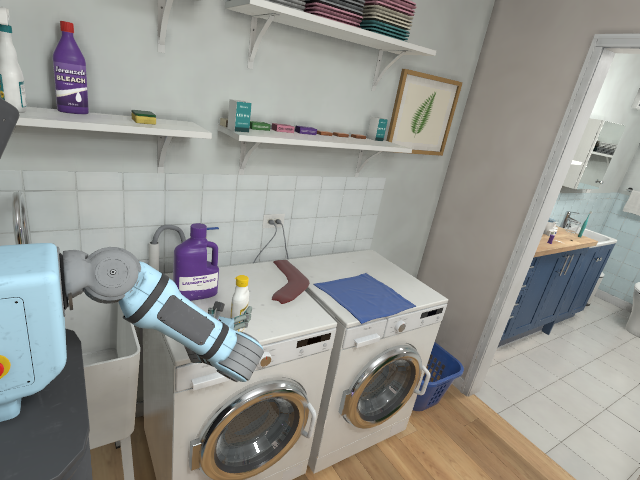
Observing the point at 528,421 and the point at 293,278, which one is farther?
the point at 528,421

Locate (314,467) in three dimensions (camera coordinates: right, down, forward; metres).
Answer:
(-0.025, 1.048, 1.764)

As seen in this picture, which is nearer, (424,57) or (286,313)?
(286,313)

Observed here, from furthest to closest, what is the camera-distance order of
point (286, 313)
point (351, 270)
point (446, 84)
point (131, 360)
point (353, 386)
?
point (446, 84)
point (351, 270)
point (353, 386)
point (286, 313)
point (131, 360)

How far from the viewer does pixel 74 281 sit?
60.9 centimetres

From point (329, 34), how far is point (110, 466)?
2.096 m

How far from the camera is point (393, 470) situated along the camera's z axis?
1877 mm

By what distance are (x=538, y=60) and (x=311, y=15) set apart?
1284 mm

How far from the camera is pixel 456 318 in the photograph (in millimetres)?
2480

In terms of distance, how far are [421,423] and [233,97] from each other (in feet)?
6.480

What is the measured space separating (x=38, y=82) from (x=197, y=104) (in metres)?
0.504

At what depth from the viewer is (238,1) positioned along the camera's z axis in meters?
1.313

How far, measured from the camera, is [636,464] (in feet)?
7.070

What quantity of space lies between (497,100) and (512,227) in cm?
71.5

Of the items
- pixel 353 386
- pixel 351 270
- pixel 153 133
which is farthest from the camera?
pixel 351 270

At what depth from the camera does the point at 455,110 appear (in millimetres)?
2284

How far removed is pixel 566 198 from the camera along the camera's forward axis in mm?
3499

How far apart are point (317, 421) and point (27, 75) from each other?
1.687m

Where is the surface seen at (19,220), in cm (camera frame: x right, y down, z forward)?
(-89.5, -5.8, 114.0)

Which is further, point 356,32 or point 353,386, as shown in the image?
point 353,386

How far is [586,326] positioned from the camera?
359.8cm

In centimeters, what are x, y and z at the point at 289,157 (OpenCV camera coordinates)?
(-14.4, -39.1, 181.4)

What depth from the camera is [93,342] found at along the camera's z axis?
1521mm
